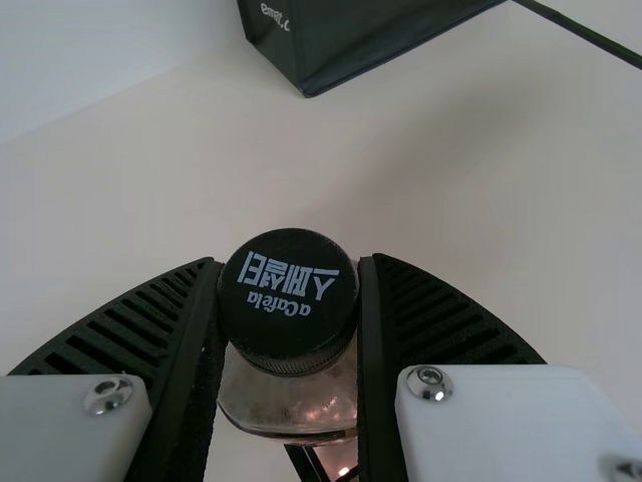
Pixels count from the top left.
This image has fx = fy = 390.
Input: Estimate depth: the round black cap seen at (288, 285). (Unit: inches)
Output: 4.4 in
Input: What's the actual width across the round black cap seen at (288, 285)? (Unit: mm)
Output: 38 mm
